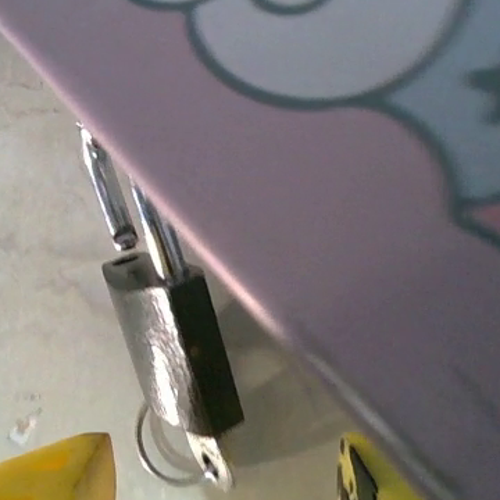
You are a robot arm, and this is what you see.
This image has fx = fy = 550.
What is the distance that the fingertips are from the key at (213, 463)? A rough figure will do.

I estimate 0.02 metres.

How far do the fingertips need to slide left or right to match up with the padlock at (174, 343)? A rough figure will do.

About 0.01 metres left, I think.

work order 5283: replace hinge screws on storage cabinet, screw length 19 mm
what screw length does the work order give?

19 mm

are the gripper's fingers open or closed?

open

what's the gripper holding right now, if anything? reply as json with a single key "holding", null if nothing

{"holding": null}

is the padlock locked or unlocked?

unlocked, shackle is open

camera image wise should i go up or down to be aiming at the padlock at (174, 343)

Go up to aim at the padlock at (174, 343).

